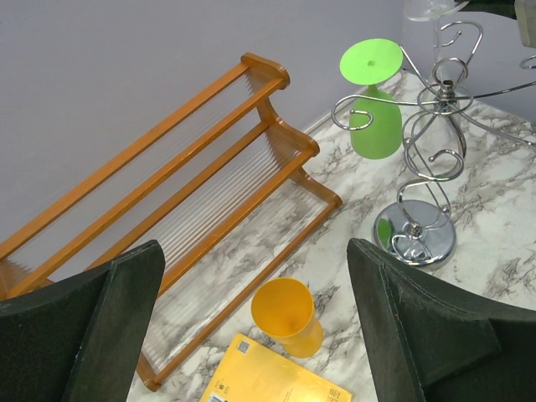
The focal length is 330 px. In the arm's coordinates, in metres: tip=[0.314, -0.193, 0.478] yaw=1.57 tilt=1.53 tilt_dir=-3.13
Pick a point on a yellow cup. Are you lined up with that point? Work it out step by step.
Yellow cup: pixel (281, 305)
Going straight down, the gripper lands at: (332, 391)
Error right in the picture ≈ -0.057 m
Error up in the picture ≈ 0.106 m
Picture right, in the arm's axes = (cos(yaw), sin(yaw)) = (cos(1.57), sin(1.57)) = (0.001, 1.000)
Picture up, in the arm's axes = (-sin(yaw), cos(yaw)) = (-1.000, 0.001)
Move = error right × picture right + error up × picture up = -0.057 × (0.001, 1.000) + 0.106 × (-1.000, 0.001) = (-0.106, -0.057) m
Target = tip + move = (0.314, -0.193) + (-0.106, -0.057) = (0.208, -0.250) m
Distance to move = √((-0.106)² + (-0.057)²) = 0.120 m
Lined up (within 0.02 m)? 0.120 ≥ 0.02, so no
